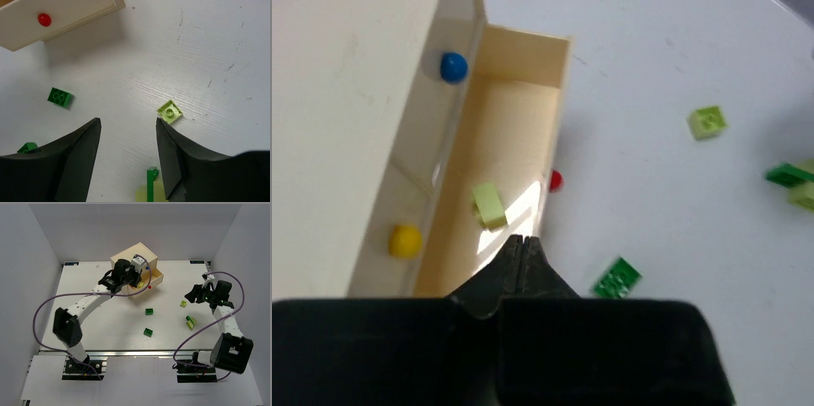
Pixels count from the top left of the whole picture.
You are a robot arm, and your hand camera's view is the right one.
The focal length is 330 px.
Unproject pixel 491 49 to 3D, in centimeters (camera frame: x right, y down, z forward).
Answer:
(-4.0, -14.0, 29.3)

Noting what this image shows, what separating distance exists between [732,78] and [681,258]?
25.4 cm

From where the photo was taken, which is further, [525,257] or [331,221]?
[331,221]

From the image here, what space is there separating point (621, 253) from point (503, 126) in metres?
0.194

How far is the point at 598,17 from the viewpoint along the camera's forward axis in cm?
45.3

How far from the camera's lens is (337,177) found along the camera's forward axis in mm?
147

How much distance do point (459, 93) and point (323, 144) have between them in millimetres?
107

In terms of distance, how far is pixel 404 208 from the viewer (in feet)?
0.597

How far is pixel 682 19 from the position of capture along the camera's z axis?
1.494ft

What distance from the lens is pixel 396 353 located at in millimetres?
30

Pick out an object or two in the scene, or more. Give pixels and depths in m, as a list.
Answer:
- red knob [556, 179]: 0.273 m
- blue knob [453, 65]: 0.197 m
- yellow knob [404, 240]: 0.176 m

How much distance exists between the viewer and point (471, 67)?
246 mm

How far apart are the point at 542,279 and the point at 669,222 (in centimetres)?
33.5

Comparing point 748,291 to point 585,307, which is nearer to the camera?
point 585,307

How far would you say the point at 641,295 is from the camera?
1.218ft

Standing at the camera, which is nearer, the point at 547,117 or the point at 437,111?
the point at 437,111

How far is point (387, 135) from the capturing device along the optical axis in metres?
0.152

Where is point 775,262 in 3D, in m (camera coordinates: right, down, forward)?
(0.278, 0.065, 0.383)
